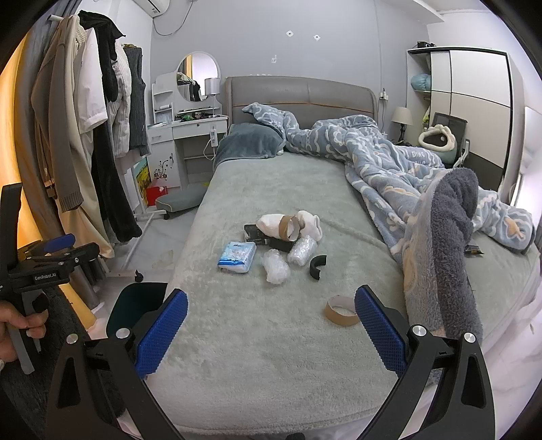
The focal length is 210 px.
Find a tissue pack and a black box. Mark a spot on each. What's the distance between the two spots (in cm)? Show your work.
Tissue pack: at (237, 256), depth ≈ 37.4 cm
Black box: at (252, 232), depth ≈ 45.1 cm
Difference in the image plane ≈ 4.8 cm
Depth difference = 45.1 - 37.4 = 7.7 cm
Straight-line distance = sqrt(difference in the image plane^2 + depth difference^2) = sqrt(4.8^2 + 7.7^2) = 9.1 cm
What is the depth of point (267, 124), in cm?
131.9
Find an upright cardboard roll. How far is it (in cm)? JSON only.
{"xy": [290, 227], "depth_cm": 39.5}
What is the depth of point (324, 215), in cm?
54.2
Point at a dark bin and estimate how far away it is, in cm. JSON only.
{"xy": [136, 308], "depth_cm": 54.0}
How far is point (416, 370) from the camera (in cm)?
4.2
